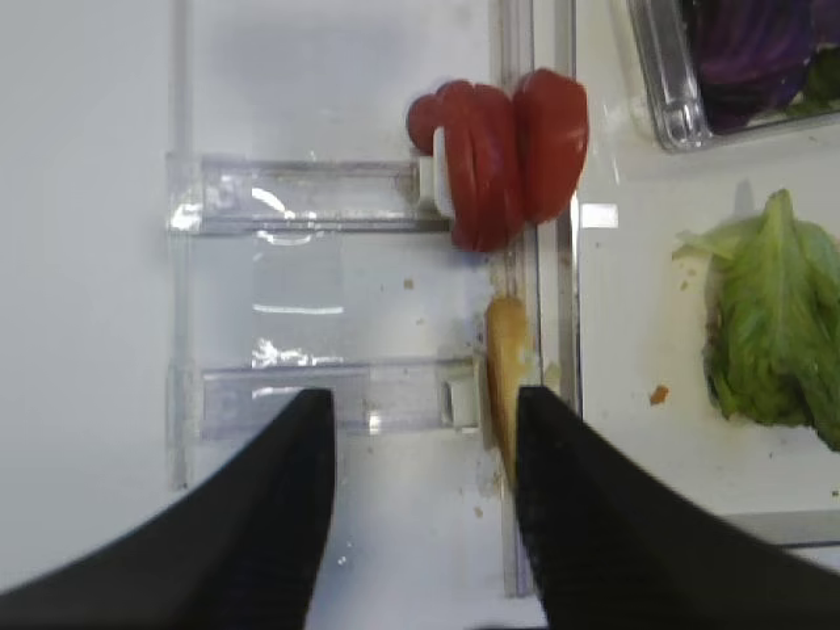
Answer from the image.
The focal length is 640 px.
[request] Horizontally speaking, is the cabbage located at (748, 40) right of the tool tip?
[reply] yep
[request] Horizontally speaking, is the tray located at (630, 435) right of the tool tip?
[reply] yep
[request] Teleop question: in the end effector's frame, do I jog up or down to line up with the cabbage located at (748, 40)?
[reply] Move the gripper up.
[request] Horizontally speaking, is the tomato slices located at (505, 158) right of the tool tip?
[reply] yep
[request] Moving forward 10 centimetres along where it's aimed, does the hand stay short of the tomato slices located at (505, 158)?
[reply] yep
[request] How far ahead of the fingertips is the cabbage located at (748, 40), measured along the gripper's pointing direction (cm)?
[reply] Roughly 24.1 centimetres.
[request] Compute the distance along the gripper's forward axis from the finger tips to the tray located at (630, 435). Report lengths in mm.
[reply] The tray located at (630, 435): 182 millimetres.
